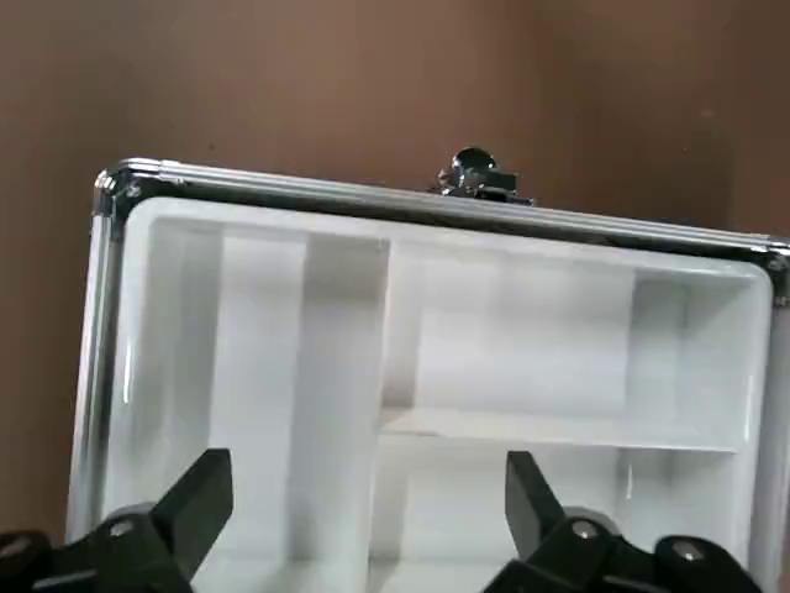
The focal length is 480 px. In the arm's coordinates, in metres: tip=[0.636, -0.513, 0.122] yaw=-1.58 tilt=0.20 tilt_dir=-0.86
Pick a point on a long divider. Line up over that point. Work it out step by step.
Long divider: pixel (378, 456)
Going straight down, the gripper lands at: (364, 431)
Gap right in the image ≈ 0.006 m
Gap up in the image ≈ -0.011 m
Image right, in the arm's axes = (cos(yaw), sin(yaw)) = (cos(-1.58), sin(-1.58)) = (-0.009, -1.000)
Image up, in the arm's axes = (-sin(yaw), cos(yaw)) = (1.000, -0.009)
Move = gap right × image right + gap up × image up = 0.006 × (-0.009, -1.000) + (-0.011) × (1.000, -0.009) = (-0.011, -0.006) m
Goal = tip + move = (0.636, -0.513) + (-0.011, -0.006) = (0.625, -0.519) m
Length of the move = √((-0.011)² + (-0.006)²) = 0.013 m
Already lined up (within 0.02 m)? 0.013 < 0.02, so yes
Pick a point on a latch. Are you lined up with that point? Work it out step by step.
Latch: pixel (479, 178)
Going straight down, the gripper lands at: (364, 431)
Gap right in the image ≈ 0.038 m
Gap up in the image ≈ 0.093 m
Image right, in the arm's axes = (cos(yaw), sin(yaw)) = (cos(-1.58), sin(-1.58)) = (-0.009, -1.000)
Image up, in the arm's axes = (-sin(yaw), cos(yaw)) = (1.000, -0.009)
Move = gap right × image right + gap up × image up = 0.038 × (-0.009, -1.000) + 0.093 × (1.000, -0.009) = (0.093, -0.039) m
Goal = tip + move = (0.636, -0.513) + (0.093, -0.039) = (0.729, -0.552) m
Length of the move = √(0.093² + (-0.039)²) = 0.101 m
Lined up (within 0.02 m)? 0.101 ≥ 0.02, so no
